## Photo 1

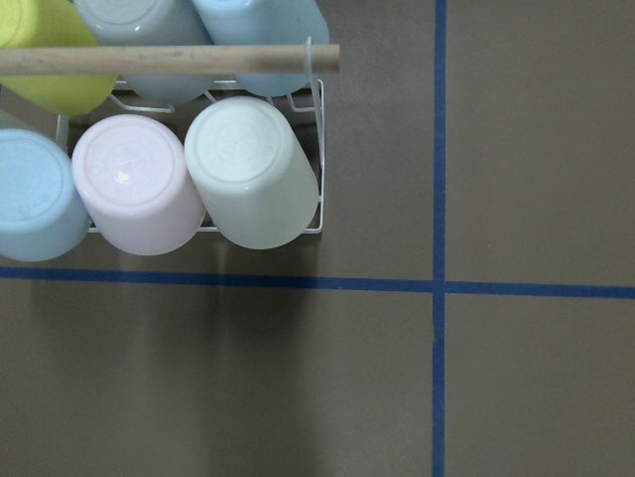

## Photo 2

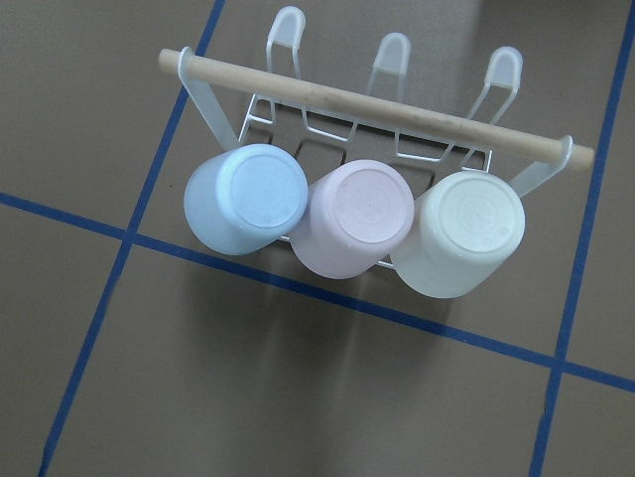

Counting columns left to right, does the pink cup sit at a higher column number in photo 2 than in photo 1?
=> yes
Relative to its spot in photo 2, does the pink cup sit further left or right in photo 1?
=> left
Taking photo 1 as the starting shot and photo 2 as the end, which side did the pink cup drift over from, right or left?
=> left
